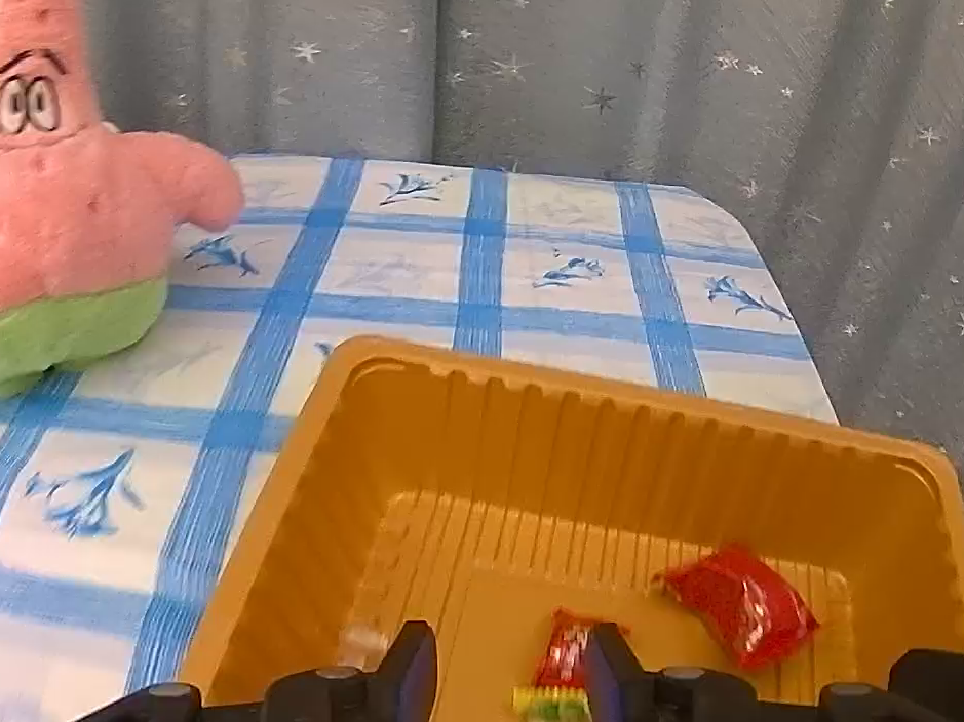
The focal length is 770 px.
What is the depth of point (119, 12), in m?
0.558
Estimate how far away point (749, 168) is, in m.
0.646
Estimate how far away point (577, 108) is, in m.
0.641
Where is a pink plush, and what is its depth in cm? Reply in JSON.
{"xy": [18, 198], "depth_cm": 28.6}
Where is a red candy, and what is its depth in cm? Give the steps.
Pixel: (748, 606)
Endpoints: (710, 630), (774, 571)
Apparent size = √((774 - 710)² + (630 - 571)²) = 87 px
True size ≈ 3.5 cm
Distance from the camera = focal length × true size / apparent size = 770 × 3.5 / 87 = 31.0 cm
